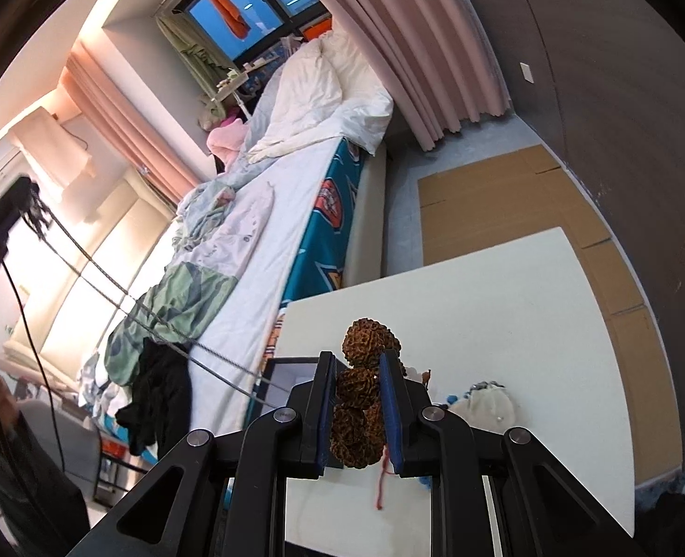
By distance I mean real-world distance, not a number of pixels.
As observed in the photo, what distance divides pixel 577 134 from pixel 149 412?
1449 millimetres

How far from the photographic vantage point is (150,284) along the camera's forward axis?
1353 millimetres

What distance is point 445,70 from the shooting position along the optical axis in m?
1.12

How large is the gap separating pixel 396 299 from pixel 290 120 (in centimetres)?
129.5

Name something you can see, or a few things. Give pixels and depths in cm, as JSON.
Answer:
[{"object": "bed", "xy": [276, 245], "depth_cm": 65.6}, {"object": "white table", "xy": [513, 302], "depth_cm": 27.0}, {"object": "white pouch", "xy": [485, 407], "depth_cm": 20.9}]

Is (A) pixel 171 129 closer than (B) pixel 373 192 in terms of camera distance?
No

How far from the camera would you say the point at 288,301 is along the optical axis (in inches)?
20.18

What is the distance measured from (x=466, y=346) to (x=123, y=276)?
236.3 centimetres

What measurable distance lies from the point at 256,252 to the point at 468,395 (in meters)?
0.59

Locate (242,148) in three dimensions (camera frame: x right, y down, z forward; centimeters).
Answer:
(-64.1, -82.3, 161.4)

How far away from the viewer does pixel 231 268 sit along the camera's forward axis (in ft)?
2.25

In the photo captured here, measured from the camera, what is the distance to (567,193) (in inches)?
30.83

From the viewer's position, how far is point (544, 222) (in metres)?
0.78

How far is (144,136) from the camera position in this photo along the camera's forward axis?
1619 mm

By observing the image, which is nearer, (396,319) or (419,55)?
(396,319)

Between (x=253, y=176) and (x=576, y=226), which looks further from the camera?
(x=253, y=176)

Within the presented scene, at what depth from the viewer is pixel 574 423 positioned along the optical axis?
0.526 ft

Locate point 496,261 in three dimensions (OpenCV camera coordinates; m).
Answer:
(0.187, -0.022, 0.314)
